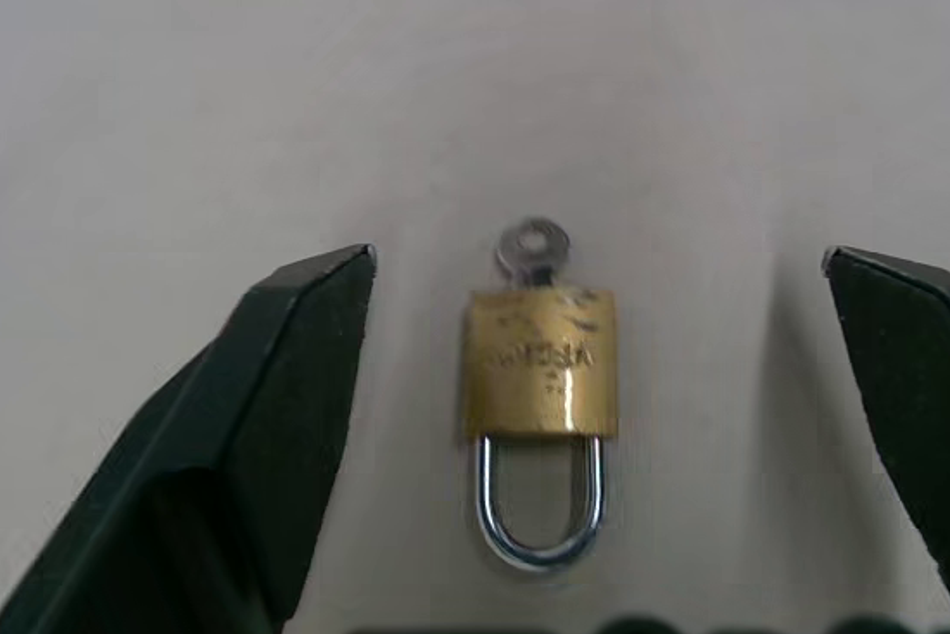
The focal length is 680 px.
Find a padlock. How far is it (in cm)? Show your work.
Position in the image: (538, 337)
Endpoints: (541, 220), (541, 570)
Span in the image = 570 - 220 = 350 px
Actual span ~ 5.4 cm
Distance = focal length * actual span / span in the image = 680 * 5.4 / 350 = 10.5 cm
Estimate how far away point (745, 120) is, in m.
0.124
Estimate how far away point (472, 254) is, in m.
0.114
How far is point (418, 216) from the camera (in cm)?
11.8
